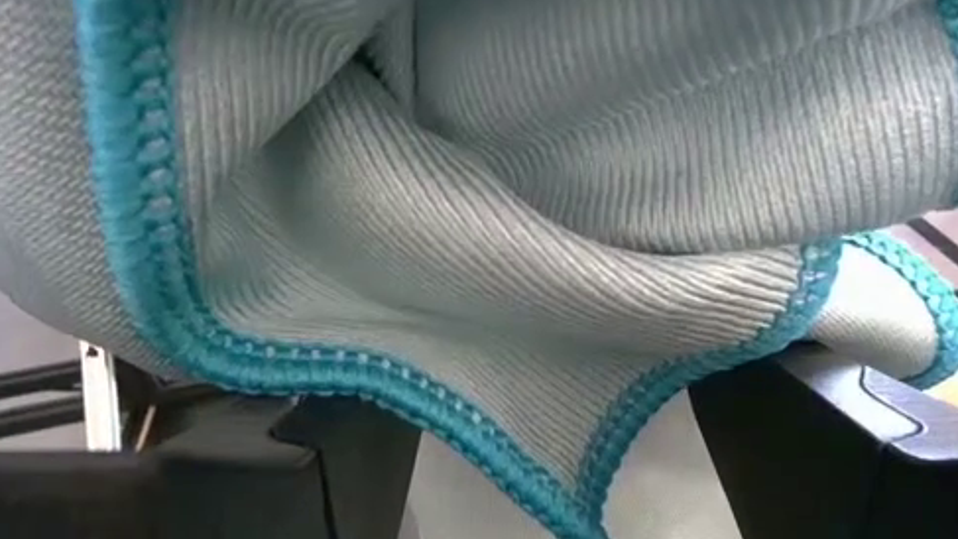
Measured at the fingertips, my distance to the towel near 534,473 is 32 mm.
